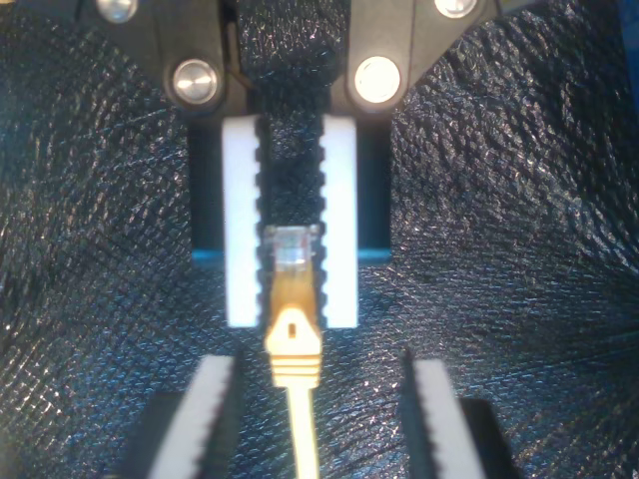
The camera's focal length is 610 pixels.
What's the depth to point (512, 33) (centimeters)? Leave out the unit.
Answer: 46.9
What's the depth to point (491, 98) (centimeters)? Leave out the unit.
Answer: 46.6
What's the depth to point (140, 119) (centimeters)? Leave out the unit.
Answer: 46.4
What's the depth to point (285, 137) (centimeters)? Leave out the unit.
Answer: 46.4
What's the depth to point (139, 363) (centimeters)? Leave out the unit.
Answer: 45.2
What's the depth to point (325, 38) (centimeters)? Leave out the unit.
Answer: 46.9
